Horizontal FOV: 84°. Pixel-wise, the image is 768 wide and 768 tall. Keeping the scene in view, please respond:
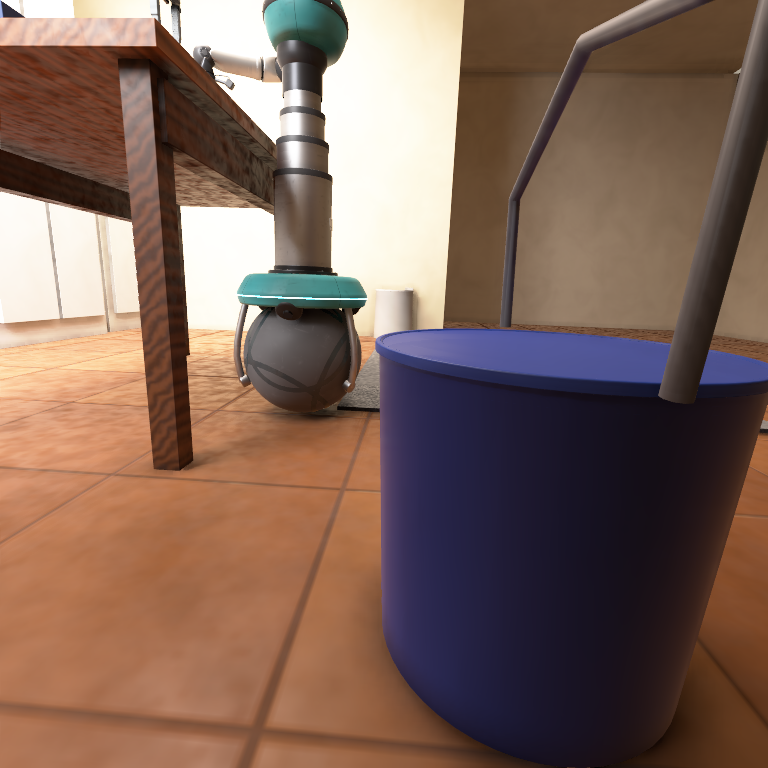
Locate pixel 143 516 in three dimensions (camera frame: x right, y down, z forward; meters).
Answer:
(-0.384, 0.212, 0.684)

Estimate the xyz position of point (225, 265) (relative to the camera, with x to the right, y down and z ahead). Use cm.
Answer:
(-121.3, -90.7, 327.3)

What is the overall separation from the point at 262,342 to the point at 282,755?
0.902 m

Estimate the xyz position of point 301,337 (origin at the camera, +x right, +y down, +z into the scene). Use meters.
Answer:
(-0.212, -0.119, 1.097)

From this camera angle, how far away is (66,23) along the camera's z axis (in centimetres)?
66.2

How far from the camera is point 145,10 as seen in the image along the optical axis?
293.6cm

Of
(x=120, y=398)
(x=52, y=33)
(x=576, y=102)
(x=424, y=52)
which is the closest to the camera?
(x=52, y=33)

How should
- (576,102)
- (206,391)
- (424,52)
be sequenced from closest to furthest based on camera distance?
(206,391) → (424,52) → (576,102)

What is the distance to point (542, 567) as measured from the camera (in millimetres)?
301

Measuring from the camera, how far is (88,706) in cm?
37.8

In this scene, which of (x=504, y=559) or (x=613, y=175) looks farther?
(x=613, y=175)

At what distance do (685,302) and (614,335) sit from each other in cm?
450.9

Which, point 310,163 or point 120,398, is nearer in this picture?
point 310,163

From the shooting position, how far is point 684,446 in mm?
273

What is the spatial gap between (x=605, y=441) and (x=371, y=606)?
0.364 m

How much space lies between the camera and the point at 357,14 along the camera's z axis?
9.370ft

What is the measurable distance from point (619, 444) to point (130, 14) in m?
4.176

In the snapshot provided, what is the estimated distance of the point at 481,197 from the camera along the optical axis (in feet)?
16.142

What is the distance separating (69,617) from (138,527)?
184 millimetres

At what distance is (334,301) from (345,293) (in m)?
0.041

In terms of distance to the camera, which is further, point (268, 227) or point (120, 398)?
point (268, 227)

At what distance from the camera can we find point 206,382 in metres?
1.609

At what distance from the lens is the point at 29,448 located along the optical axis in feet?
3.071
